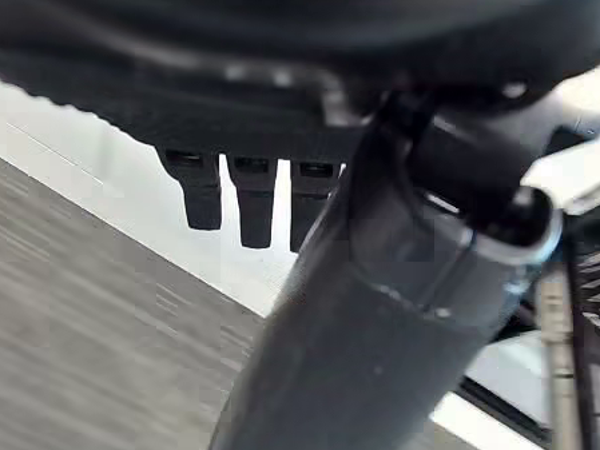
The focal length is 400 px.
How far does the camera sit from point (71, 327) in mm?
623

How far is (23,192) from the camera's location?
2.251ft

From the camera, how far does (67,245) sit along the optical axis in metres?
0.678

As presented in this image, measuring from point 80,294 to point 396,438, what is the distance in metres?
0.688

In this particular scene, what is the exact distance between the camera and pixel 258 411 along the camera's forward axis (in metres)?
0.074

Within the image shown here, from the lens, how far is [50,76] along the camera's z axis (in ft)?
0.187

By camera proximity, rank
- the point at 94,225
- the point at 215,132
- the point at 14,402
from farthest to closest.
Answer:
1. the point at 94,225
2. the point at 14,402
3. the point at 215,132

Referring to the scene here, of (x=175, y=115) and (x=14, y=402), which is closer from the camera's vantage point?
(x=175, y=115)

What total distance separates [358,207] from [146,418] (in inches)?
26.23

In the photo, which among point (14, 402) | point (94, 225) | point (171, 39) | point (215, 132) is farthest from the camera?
point (94, 225)

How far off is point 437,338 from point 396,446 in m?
0.026

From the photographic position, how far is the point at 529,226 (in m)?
0.055

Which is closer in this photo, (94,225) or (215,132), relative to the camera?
(215,132)

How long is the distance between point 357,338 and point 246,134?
0.127 ft

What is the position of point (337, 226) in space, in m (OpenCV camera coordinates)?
(0.006, 0.000, 0.063)

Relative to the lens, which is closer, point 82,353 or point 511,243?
point 511,243

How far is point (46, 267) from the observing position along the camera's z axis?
64.8cm

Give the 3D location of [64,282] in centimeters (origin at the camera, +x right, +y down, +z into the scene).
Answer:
(-36.2, 9.1, 64.8)

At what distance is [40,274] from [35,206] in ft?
0.387

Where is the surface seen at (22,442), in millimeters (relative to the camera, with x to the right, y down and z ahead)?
(-362, 285, 533)

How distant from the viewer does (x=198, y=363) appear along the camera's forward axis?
2.231ft

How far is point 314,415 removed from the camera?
0.069m
